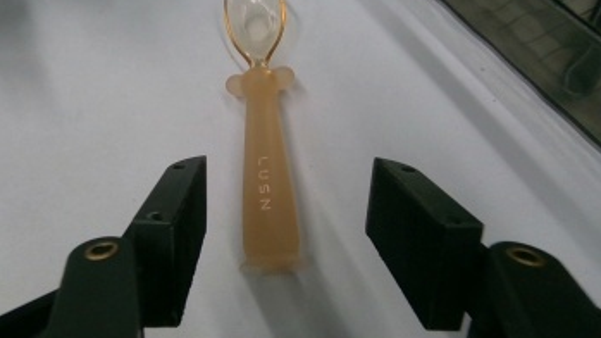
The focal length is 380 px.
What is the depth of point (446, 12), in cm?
16.5
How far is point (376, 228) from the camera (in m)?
0.094
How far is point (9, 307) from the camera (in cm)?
12.8
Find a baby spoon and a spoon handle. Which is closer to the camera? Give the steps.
Baby spoon: at (255, 9), depth ≈ 17.5 cm
Spoon handle: at (271, 207), depth ≈ 11.8 cm
Compare the depths: 11.8 < 17.5
Answer: spoon handle
